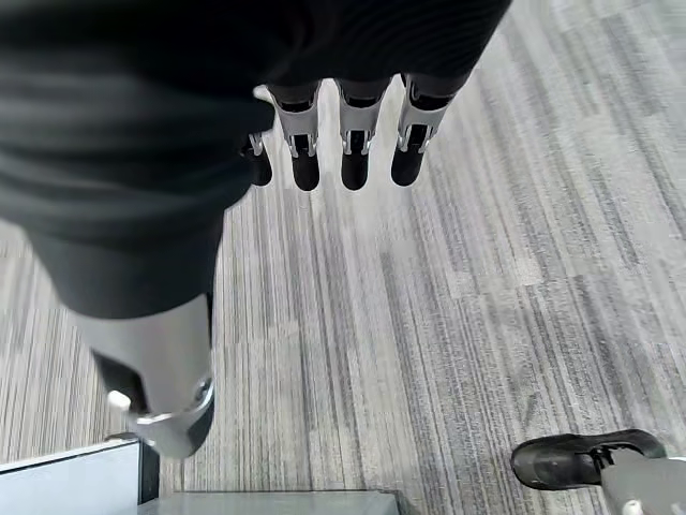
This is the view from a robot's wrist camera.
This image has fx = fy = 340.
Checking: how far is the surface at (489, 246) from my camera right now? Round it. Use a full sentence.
Along the camera's viewing axis, the surface at (489, 246) is 58 cm out.

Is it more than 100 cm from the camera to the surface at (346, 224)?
no

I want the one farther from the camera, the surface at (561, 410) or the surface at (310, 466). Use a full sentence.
Between the surface at (561, 410) and the surface at (310, 466), the object deeper in the scene is the surface at (310, 466).

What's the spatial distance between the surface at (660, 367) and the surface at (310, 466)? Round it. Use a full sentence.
The 3D distance between the surface at (660, 367) and the surface at (310, 466) comes to 56 cm.

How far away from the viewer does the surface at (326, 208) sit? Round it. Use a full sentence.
The picture puts the surface at (326, 208) at a depth of 72 cm.

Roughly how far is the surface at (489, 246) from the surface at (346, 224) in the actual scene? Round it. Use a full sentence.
The distance from the surface at (489, 246) to the surface at (346, 224) is 27 cm.

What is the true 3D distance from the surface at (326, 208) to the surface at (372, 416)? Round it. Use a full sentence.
distance from the surface at (326, 208) to the surface at (372, 416) is roughly 42 cm

